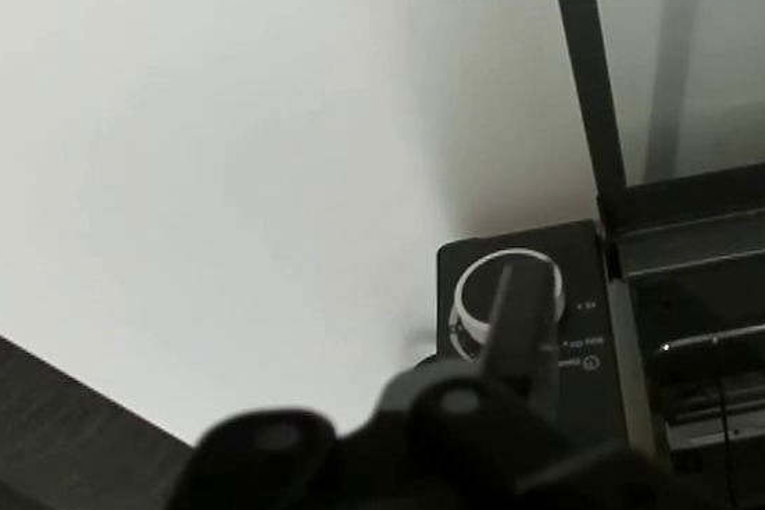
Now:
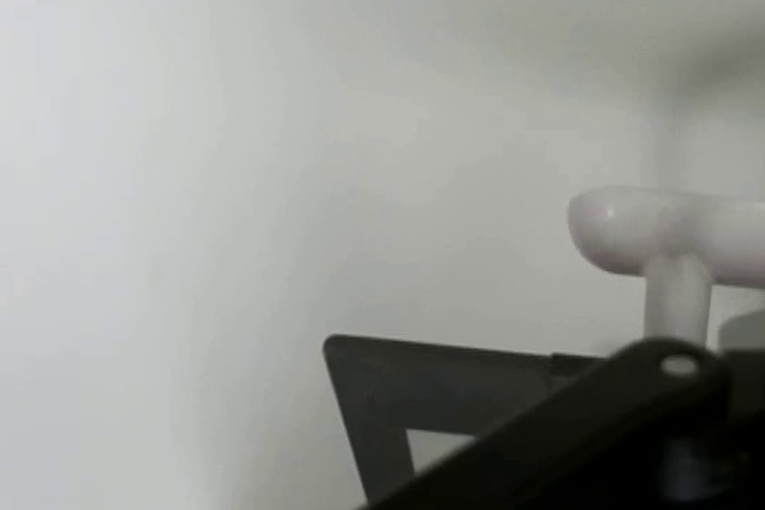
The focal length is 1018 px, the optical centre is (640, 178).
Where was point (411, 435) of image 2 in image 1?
out of view
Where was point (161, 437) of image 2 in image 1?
[386, 113]
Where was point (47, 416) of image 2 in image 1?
[304, 120]
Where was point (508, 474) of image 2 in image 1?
on the gripper
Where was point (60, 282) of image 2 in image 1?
[299, 6]
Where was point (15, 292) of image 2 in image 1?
[270, 23]
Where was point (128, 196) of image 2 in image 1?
out of view
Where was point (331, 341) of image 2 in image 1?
out of view
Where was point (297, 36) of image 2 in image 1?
out of view
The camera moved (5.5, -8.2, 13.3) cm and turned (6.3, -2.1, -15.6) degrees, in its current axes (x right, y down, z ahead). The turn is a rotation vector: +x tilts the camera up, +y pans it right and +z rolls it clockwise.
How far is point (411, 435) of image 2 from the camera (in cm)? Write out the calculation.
In image 1: out of view, so can't triangulate
Depth ≈ 19.3 cm
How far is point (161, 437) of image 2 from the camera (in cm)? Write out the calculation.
In image 1: (386, 113)
Lens distortion: small
With the camera's turn undone = (386, 113) rotated by (-6.3, 2.1, 15.6) degrees = (437, 164)
Shift in x = 437 - 161 = 276 px
Pixels from centre = 437 - 640 = -203 px
Depth = (focal length · move right - pixels from centre · move ahead) / shift = (1018 · 5.5 - (-203) · 13.3) / 276 = (5599 - (-2699.9)) / 276 = 8298.9 / 276 = 30.1 cm
